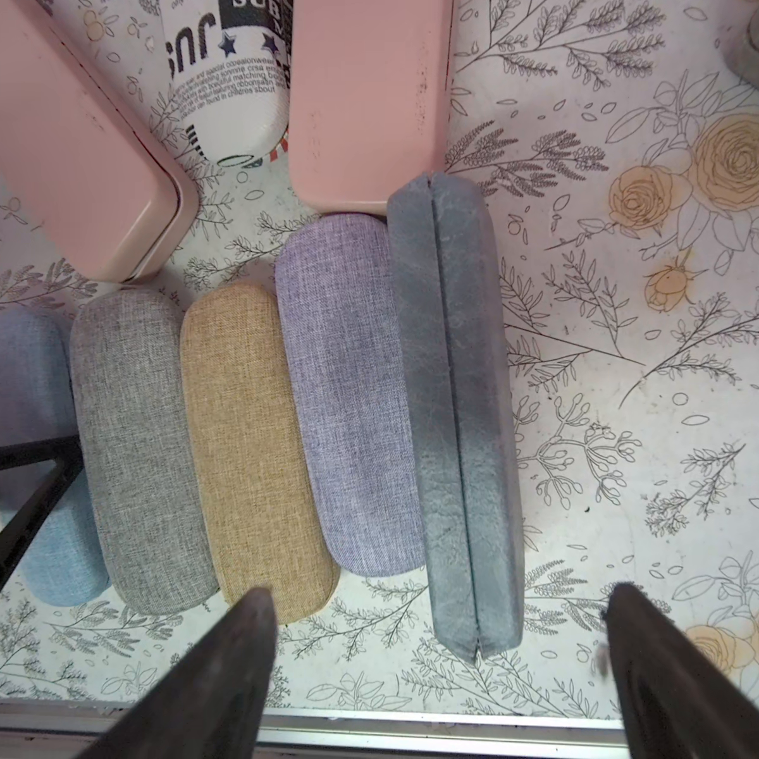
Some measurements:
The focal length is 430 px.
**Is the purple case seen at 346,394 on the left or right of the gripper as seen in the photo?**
left

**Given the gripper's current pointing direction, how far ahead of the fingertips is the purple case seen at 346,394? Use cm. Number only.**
10.3

